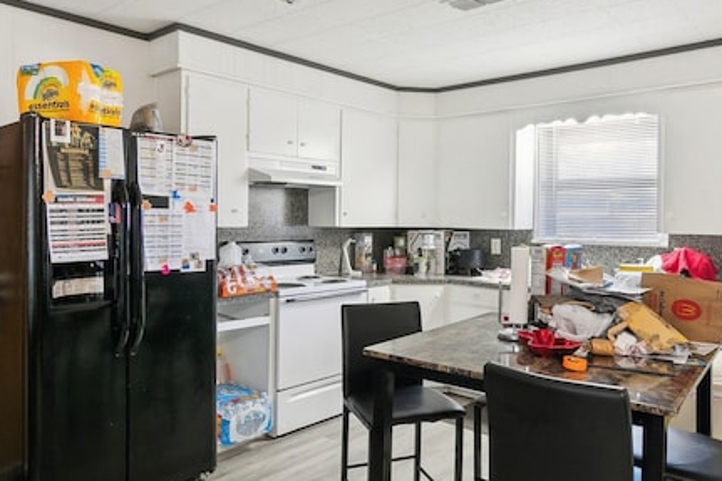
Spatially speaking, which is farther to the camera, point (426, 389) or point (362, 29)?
point (362, 29)

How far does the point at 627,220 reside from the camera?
3884mm

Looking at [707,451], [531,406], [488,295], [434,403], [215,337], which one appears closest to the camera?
[531,406]

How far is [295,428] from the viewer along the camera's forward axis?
3.63 m

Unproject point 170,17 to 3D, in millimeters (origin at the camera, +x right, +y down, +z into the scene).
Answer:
(-1031, -1214, 3268)

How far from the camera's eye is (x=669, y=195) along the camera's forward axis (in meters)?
3.54

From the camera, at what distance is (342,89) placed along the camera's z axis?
4.30m

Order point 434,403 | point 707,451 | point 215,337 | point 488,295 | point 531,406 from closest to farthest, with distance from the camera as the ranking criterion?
1. point 531,406
2. point 707,451
3. point 434,403
4. point 215,337
5. point 488,295

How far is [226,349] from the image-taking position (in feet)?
12.5

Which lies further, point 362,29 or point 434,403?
point 362,29

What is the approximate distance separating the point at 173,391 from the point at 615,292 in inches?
80.5

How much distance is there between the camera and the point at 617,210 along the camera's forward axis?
12.9 feet

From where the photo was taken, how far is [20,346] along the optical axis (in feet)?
8.03

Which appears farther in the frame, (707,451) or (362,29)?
(362,29)

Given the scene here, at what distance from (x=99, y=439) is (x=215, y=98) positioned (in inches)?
76.8

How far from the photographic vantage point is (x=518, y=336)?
2.02 metres

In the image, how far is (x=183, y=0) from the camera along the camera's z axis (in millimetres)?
3006

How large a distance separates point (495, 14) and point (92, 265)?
230 cm

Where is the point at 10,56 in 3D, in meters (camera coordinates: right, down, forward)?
(-1.73, -0.92, 3.05)

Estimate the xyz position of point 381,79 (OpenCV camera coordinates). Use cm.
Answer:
(17, -125, 454)

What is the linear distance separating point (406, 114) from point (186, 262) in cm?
254

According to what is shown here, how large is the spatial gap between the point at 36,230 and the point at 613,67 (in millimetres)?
3436

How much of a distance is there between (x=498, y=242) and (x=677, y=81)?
5.82ft
